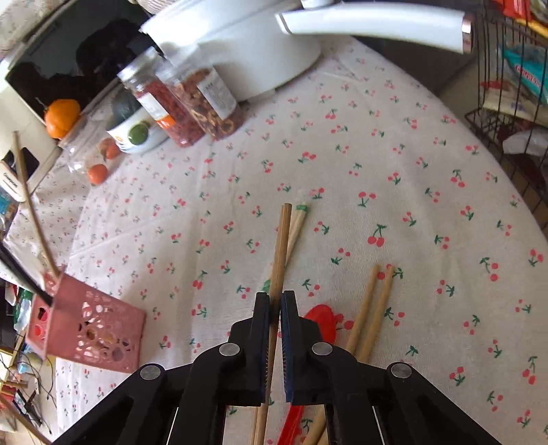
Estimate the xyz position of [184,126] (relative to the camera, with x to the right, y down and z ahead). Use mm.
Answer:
(-125, -143, 311)

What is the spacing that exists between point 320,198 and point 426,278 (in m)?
0.108

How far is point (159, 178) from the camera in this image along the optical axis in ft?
1.077

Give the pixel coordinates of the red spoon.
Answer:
(322, 318)

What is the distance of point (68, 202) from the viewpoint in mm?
523

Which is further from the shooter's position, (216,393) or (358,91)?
(358,91)

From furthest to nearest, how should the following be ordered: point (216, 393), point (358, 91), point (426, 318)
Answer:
point (358, 91), point (426, 318), point (216, 393)

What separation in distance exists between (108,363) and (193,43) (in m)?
0.352

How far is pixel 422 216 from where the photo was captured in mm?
165

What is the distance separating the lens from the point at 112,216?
33.8 cm

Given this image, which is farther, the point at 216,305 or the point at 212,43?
the point at 212,43

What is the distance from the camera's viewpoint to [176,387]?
0.061 meters

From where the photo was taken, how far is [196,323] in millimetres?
197

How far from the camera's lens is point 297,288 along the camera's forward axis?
180 millimetres

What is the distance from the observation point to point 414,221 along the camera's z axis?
0.166 m

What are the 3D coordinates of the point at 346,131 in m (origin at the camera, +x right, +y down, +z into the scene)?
(0.073, -0.100, 0.236)

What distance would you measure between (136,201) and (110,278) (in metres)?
0.119

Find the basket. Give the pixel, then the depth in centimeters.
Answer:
(92, 329), 16.1 centimeters

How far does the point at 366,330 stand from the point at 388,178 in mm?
123
